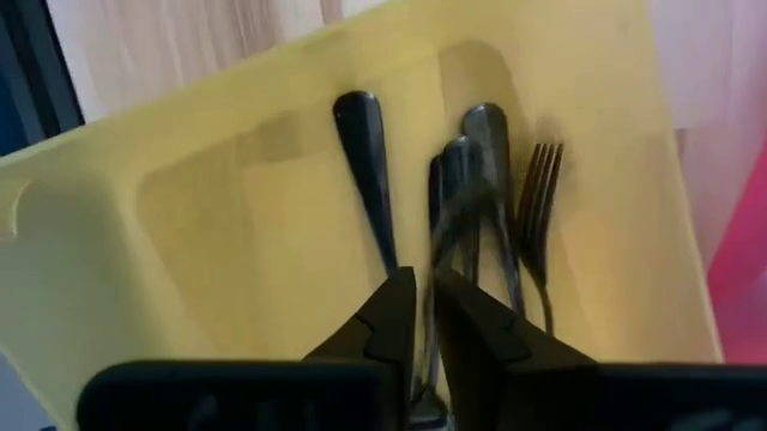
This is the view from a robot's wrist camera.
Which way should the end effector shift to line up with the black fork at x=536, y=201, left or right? right
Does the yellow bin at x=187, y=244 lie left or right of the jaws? From what I can see, left.
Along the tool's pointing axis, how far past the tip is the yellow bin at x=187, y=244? 4.9 cm in the pointing direction.
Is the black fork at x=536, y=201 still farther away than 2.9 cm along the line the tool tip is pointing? Yes.
